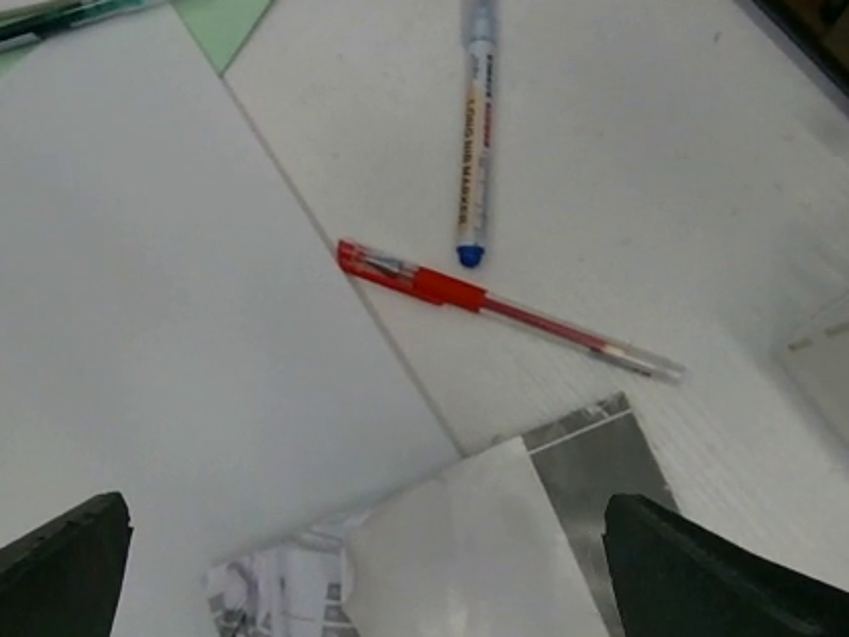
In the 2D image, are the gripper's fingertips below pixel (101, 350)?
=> Yes.
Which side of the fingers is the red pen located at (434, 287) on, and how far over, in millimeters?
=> 27 millimeters to the right.
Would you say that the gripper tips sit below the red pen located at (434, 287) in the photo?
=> Yes.
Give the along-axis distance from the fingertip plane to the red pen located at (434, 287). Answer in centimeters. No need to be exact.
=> 16 centimeters.
